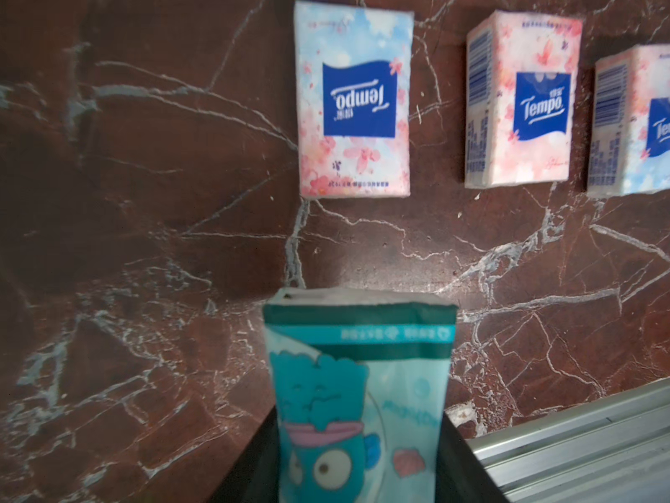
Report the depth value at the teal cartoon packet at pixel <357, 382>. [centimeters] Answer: Approximately 6.9cm.
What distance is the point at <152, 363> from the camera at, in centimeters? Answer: 16.3cm or so.
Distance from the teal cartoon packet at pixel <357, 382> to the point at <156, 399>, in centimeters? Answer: About 15.3cm apart.
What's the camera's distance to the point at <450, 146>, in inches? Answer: Estimated at 6.3in.
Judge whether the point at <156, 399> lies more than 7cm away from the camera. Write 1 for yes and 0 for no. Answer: 1
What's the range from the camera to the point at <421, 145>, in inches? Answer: 6.2in, roughly.
